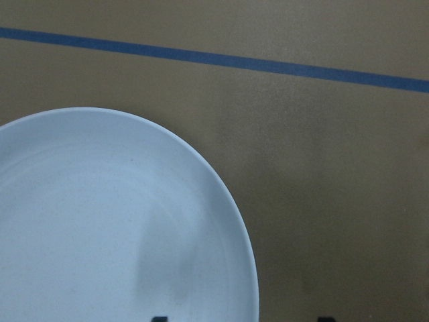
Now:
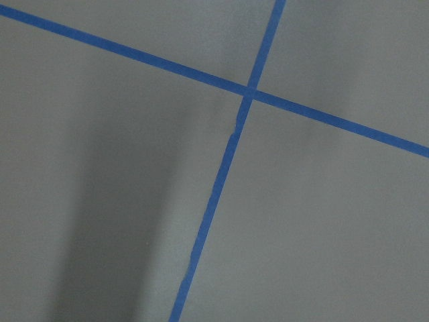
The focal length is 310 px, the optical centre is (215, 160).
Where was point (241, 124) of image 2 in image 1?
out of view
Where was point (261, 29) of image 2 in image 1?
out of view
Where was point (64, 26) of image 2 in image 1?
[182, 48]
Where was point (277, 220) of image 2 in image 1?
out of view
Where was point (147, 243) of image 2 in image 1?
out of view
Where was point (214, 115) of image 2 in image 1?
[400, 123]
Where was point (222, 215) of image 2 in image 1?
out of view
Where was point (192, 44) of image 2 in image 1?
[345, 44]
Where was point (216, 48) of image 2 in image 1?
[379, 43]
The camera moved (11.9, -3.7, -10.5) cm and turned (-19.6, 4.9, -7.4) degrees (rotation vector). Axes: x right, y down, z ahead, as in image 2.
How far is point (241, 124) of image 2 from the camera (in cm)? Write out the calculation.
Same point in image 1: out of view, so can't triangulate
Depth ≈ 31.5 cm
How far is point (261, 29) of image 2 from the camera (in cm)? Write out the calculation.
Same point in image 1: out of view, so can't triangulate
Depth ≈ 31.0 cm
